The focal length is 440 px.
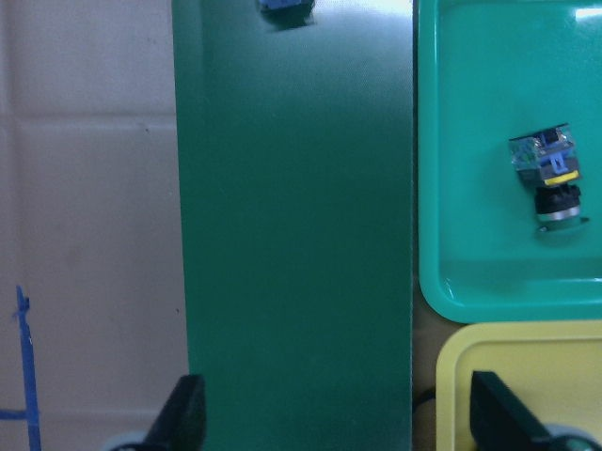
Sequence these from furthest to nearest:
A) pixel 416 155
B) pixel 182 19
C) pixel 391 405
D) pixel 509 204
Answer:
1. pixel 509 204
2. pixel 416 155
3. pixel 391 405
4. pixel 182 19

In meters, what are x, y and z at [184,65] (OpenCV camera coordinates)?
(-0.073, -0.099, 0.270)

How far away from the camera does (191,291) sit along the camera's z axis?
284mm

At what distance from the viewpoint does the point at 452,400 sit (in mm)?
335

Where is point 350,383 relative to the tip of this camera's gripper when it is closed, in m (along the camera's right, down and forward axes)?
(0.020, 0.047, 0.130)

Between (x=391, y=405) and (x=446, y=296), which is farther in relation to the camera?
(x=446, y=296)

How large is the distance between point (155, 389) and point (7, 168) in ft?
0.714

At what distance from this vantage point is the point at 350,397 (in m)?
0.291

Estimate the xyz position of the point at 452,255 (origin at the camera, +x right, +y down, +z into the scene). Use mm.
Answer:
(120, 24, 350)

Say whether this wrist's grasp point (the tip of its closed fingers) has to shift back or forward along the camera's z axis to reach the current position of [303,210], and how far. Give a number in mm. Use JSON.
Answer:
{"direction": "forward", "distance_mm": 118}

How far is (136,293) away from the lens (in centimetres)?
36.1

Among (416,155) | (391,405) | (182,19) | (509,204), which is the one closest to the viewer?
(182,19)

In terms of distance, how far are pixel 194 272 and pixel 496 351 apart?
251mm

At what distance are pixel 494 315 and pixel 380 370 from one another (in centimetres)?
10.2

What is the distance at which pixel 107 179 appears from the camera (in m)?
0.351

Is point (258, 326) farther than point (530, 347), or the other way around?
point (530, 347)

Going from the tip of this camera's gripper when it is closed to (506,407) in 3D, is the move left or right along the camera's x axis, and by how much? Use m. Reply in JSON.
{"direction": "right", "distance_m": 0.044}

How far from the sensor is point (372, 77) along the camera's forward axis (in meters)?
0.269

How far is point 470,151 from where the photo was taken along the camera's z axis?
13.41 inches

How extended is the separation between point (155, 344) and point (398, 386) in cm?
20.1

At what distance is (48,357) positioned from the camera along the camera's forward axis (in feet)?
1.209

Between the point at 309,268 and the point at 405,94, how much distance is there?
12.4 cm

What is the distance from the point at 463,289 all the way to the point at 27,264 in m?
0.354

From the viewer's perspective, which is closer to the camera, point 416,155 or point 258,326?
point 258,326

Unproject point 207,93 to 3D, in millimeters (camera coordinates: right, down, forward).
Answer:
(-59, -82, 271)

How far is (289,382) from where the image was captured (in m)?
0.291

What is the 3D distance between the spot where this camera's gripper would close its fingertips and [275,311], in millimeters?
129
